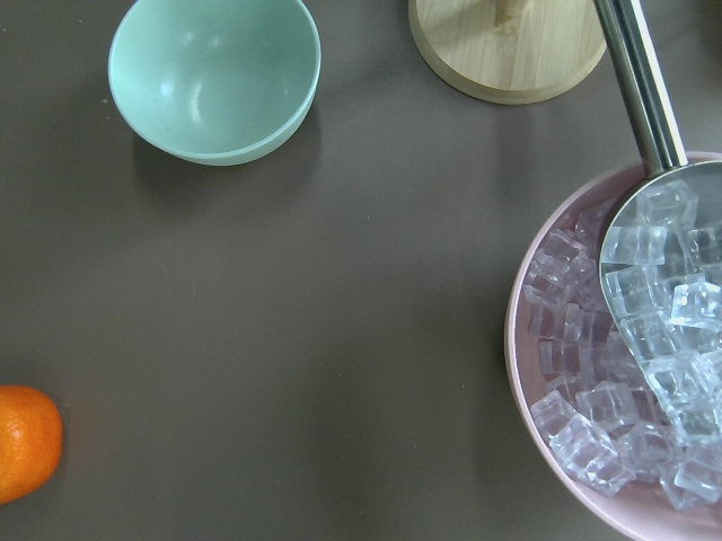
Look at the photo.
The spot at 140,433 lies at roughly 34.5 cm from the camera.
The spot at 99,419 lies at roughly 34.7 cm from the camera.
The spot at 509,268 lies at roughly 36.0 cm from the camera.
